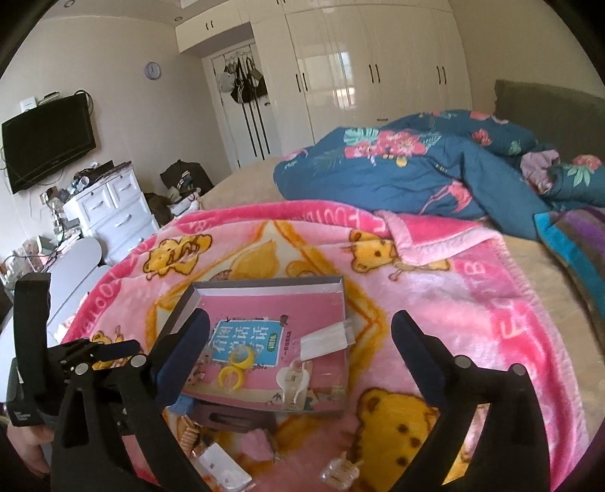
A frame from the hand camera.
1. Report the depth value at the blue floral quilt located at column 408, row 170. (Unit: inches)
Looks like 19.3 in.
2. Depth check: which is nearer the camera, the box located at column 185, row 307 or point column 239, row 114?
The closer one is the box located at column 185, row 307.
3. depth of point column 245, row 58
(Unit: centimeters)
Around 234.3 cm.
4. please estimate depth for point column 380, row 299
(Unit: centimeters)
I'd estimate 36.3 cm.
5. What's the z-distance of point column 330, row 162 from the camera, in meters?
Roughly 0.603 m from the viewpoint.
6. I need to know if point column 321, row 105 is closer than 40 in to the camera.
no
